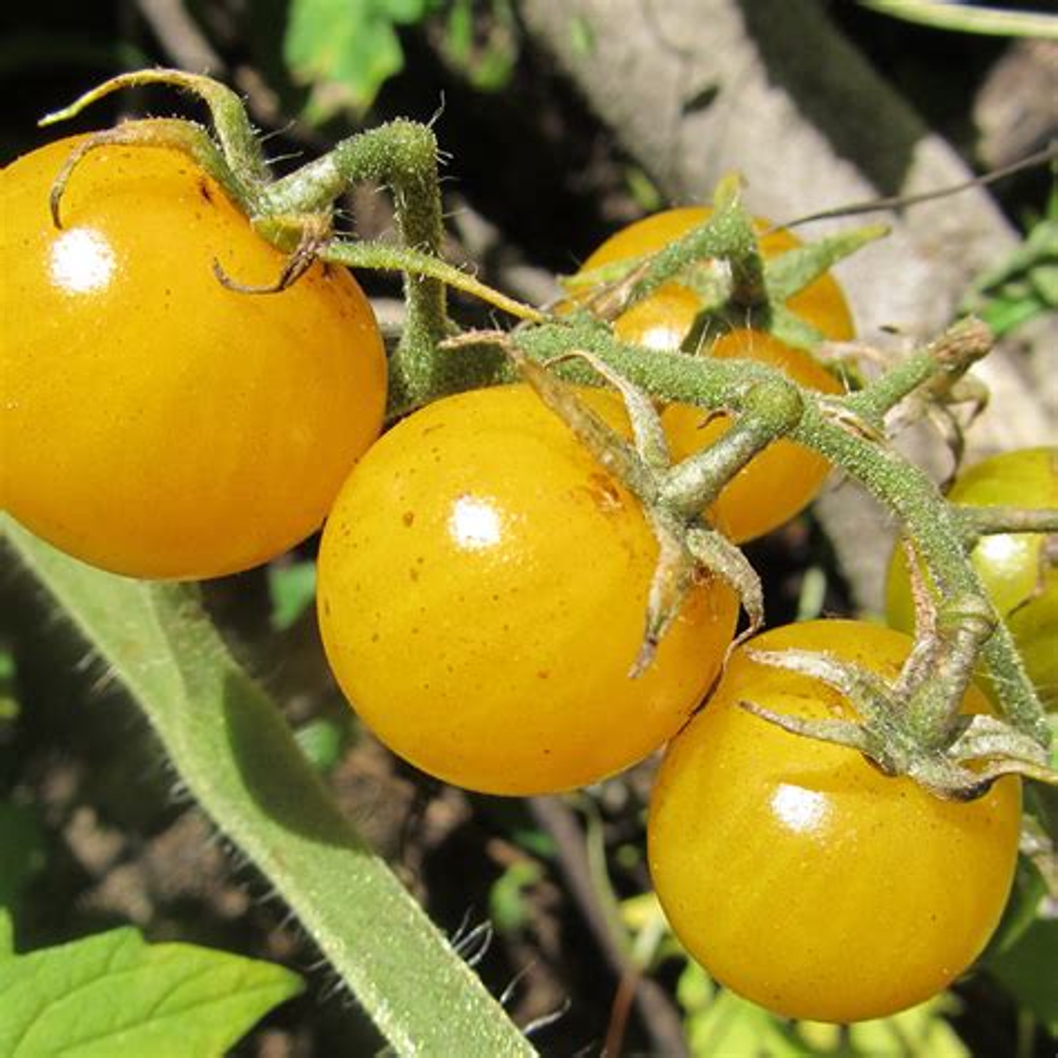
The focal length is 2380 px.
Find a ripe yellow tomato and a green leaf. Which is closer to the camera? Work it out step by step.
Ripe yellow tomato: pixel (503, 601), depth ≈ 11.8 cm
Green leaf: pixel (291, 592), depth ≈ 19.5 cm
Comparison: 11.8 < 19.5
Closer to the camera: ripe yellow tomato
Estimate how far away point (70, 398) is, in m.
0.119
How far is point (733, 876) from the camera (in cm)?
12.5
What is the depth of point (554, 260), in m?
0.210
